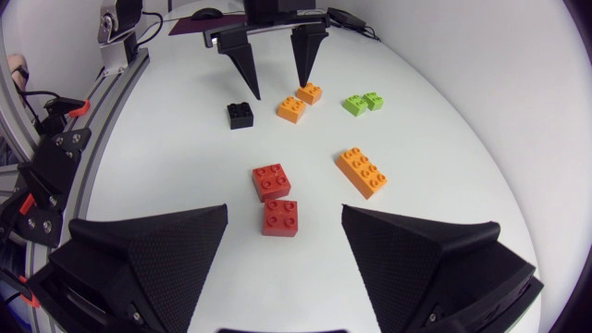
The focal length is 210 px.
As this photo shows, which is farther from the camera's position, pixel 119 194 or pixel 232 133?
pixel 232 133

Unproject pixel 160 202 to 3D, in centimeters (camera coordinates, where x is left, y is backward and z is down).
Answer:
(13.5, -19.1, 4.9)

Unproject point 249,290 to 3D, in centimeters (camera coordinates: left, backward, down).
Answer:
(3.4, -15.5, 11.9)

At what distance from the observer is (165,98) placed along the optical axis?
0.979ft

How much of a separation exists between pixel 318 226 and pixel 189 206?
13.6 centimetres

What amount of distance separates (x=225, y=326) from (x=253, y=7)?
1.043 ft

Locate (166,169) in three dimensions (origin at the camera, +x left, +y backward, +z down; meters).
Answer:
(0.143, -0.217, 0.016)

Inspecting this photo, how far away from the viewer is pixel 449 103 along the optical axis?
1.784 ft

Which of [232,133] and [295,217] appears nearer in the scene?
[295,217]

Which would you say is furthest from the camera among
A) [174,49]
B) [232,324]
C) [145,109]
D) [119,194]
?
[174,49]

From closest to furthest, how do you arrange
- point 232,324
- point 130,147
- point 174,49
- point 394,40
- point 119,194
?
point 232,324, point 119,194, point 130,147, point 174,49, point 394,40

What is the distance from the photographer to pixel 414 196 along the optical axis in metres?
0.256

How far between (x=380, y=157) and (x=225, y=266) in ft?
0.830

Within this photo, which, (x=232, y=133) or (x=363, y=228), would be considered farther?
(x=232, y=133)

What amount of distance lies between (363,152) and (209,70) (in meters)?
0.323

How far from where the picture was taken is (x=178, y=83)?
33.1cm

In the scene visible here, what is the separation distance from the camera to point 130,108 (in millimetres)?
271

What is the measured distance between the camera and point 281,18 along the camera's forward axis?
20.4 cm

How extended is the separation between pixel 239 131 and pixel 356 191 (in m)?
0.170

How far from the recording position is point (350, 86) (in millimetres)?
422

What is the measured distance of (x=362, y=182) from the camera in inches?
9.39

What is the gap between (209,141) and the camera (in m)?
0.256

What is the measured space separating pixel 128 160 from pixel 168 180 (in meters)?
0.073
